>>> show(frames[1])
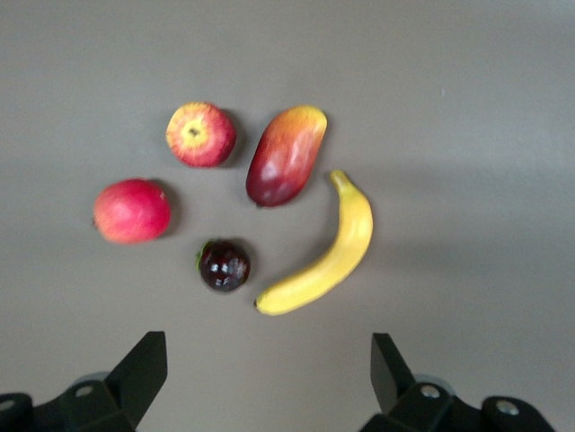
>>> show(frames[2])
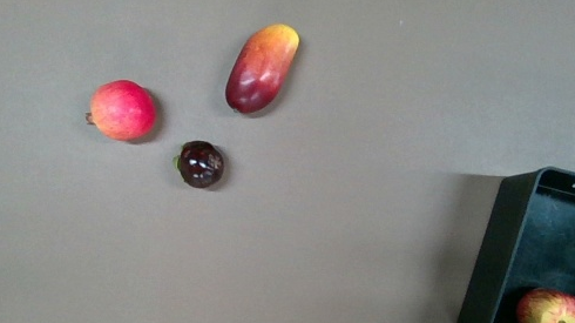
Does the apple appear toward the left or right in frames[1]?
left
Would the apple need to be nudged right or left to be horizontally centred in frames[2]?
left
